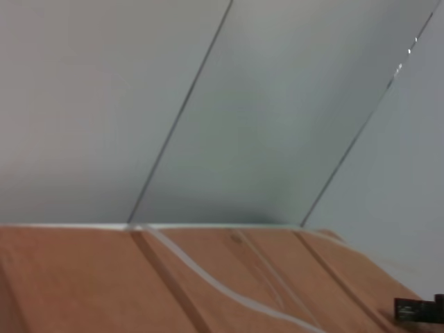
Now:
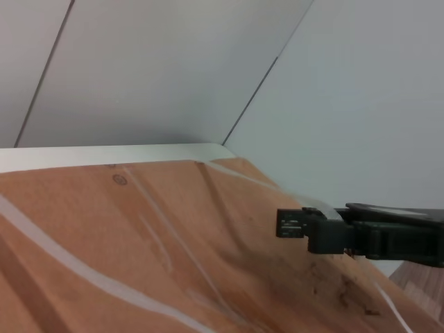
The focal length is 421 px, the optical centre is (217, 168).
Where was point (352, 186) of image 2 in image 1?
[435, 264]
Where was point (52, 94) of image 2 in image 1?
[159, 181]
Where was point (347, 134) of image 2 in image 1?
[425, 213]
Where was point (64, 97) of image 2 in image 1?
[168, 184]
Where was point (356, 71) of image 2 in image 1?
[427, 154]
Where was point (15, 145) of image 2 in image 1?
[127, 225]
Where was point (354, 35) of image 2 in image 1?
[422, 122]
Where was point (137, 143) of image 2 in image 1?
[224, 224]
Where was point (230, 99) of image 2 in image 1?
[307, 183]
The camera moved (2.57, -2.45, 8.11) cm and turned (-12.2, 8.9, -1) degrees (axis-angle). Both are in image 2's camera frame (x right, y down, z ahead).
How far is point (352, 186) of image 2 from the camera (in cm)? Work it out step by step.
In image 1: (435, 264)
Lens distortion: small
Without the rotation = (435, 264) rotated by (12.2, -8.9, 1) degrees = (353, 172)
Parallax in y = 172 - 186 = -14 px
Pixels from centre = 172 - 168 = 4 px
Depth = (focal length * move down - pixels from centre * move ahead) / parallax = (421 * (-2.45) - 4 * 8.11) / (-14) = (-1031.45 - 32.44) / (-14) = -1063.89 / (-14) = 76.0 cm
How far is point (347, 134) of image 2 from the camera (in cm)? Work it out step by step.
In image 1: (425, 213)
Lens distortion: small
Without the rotation = (425, 213) rotated by (12.2, -8.9, 1) degrees = (349, 126)
Parallax in y = 126 - 134 = -8 px, too small to triangulate
Depth by eye ~ 74.3 cm
